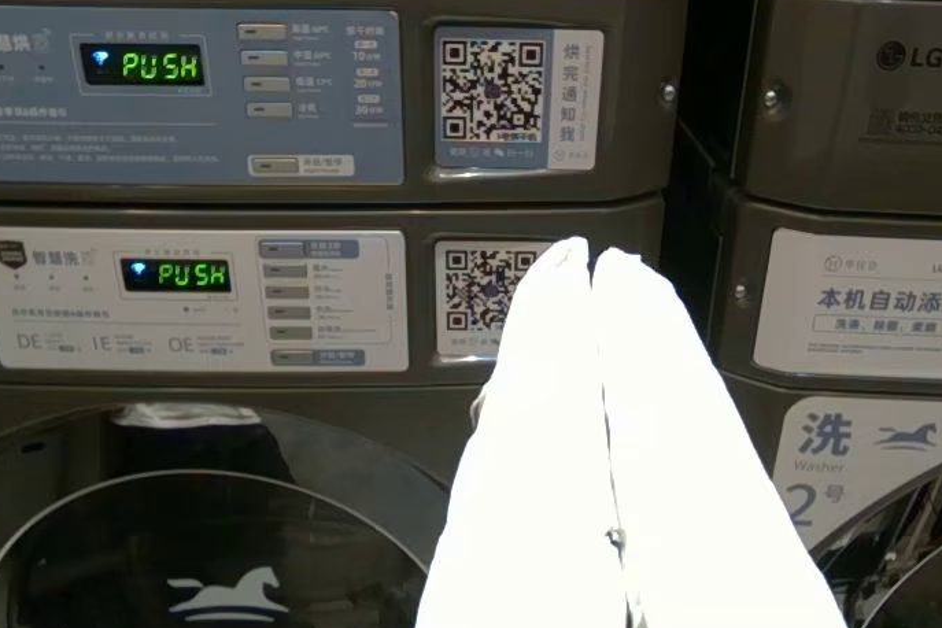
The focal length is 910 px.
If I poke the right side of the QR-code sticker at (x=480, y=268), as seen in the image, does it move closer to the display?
yes

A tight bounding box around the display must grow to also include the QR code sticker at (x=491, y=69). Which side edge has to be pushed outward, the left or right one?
right

